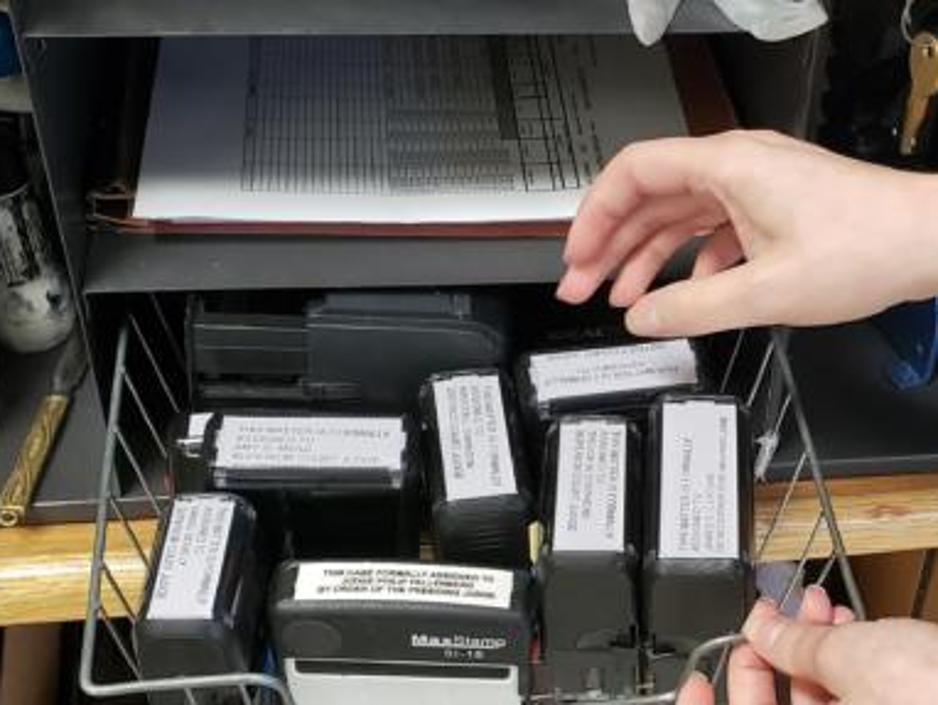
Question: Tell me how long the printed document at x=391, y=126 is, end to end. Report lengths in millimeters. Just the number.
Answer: 241

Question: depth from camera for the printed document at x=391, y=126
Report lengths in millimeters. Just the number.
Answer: 998

